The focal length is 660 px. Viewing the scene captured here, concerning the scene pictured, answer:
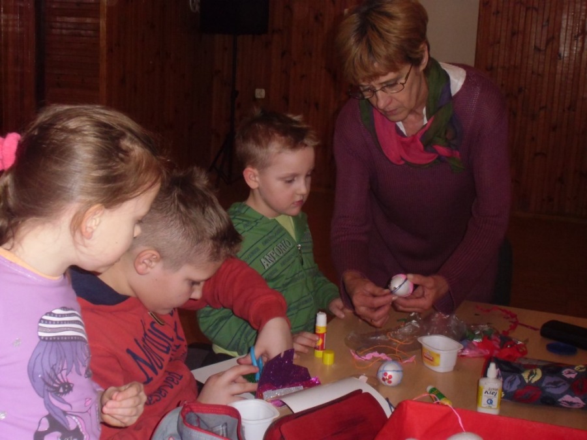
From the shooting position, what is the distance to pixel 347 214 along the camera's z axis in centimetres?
209

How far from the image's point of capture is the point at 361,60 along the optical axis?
176cm

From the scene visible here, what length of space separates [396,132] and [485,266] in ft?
1.59

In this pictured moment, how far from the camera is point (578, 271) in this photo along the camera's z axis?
5336mm

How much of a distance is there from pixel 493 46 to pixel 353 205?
5351mm

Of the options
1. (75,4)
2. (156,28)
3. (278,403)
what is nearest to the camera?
(278,403)

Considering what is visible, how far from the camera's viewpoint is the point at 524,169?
6.96 metres

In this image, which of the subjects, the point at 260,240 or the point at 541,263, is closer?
the point at 260,240

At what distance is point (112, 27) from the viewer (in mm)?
5504

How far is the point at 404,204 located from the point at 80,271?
112 cm

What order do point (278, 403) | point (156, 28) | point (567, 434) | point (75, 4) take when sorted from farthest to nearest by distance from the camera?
point (156, 28)
point (75, 4)
point (278, 403)
point (567, 434)

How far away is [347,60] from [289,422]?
105 cm

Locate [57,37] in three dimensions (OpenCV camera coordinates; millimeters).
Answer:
(-1863, -1439, 5184)

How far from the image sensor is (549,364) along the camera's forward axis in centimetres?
152

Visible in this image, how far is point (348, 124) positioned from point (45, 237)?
1240 millimetres

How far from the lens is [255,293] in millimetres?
1701

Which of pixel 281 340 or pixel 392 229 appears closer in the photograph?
pixel 281 340

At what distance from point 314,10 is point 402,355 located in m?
6.31

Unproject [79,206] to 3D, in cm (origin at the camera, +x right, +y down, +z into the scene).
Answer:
(-32, -2, 98)

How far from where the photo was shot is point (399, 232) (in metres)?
2.17

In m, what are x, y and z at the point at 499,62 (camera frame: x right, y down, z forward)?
(2.13, -1.63, 6.80)

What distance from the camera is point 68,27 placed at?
17.0ft

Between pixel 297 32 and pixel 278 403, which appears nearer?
pixel 278 403
